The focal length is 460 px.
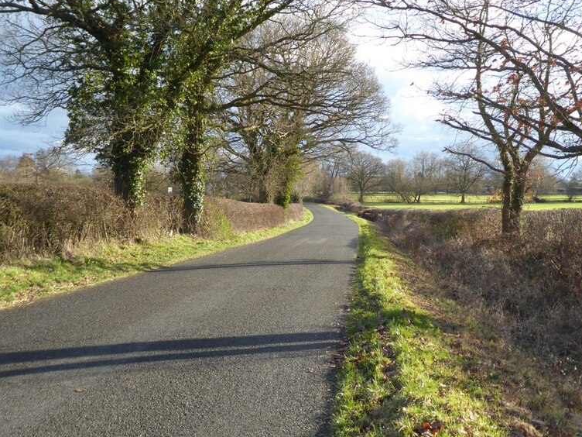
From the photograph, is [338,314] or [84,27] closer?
[338,314]

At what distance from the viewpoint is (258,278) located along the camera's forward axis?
10671mm

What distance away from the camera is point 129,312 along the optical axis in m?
7.31

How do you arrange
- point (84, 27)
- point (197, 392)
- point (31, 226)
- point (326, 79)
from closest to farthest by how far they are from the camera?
point (197, 392) → point (31, 226) → point (84, 27) → point (326, 79)

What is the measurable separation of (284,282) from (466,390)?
5.94m

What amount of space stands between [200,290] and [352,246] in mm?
11322

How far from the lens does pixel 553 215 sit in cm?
1278

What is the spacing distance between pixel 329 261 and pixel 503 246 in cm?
535

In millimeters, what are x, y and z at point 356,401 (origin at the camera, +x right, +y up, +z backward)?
(619, -1719, -4317)

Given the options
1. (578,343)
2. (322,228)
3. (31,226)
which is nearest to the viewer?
(578,343)

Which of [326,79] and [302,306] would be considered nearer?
[302,306]

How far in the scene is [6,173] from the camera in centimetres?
2016

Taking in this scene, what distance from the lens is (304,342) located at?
240 inches

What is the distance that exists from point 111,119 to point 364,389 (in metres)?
11.1

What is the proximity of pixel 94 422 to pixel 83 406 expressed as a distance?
1.14 ft

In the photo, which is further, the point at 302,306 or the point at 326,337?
the point at 302,306

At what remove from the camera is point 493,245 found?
14.4m

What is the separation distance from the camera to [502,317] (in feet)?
26.7

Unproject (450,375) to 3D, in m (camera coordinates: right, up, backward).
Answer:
(1.79, -1.75, -5.07)

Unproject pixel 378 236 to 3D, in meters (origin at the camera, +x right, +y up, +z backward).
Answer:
(4.63, -0.95, -24.07)

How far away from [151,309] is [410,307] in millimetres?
4362

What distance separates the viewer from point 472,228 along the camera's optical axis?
1711 centimetres

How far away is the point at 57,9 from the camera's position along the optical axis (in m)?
12.9
